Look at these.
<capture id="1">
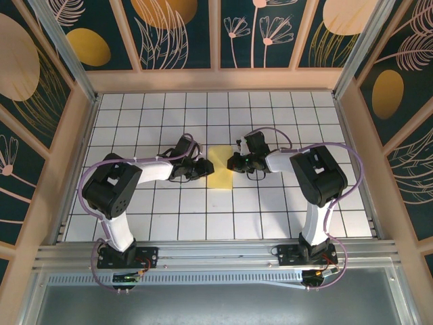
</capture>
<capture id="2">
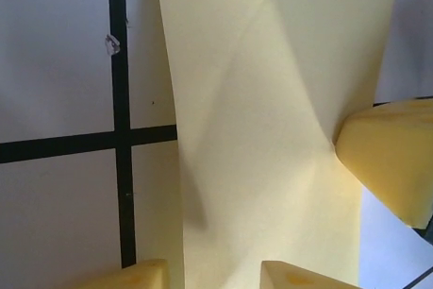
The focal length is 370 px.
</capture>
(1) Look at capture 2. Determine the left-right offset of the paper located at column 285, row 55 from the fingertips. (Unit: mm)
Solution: 22 millimeters to the right
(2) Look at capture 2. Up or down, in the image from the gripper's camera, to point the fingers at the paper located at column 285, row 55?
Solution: Up
